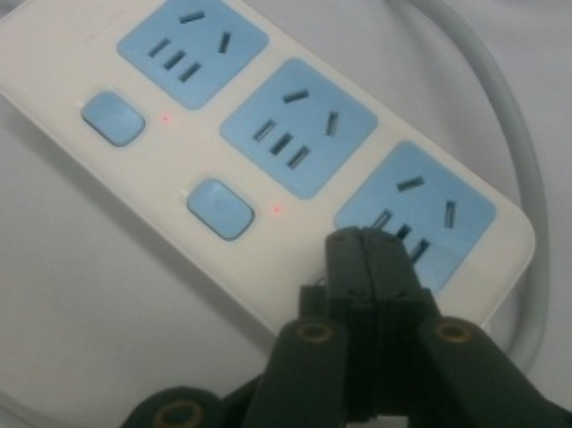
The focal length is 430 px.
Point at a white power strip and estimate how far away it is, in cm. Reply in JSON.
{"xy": [230, 167], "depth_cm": 11.9}
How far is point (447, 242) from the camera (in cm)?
11.6
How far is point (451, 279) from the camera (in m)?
0.113
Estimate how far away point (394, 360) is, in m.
0.077
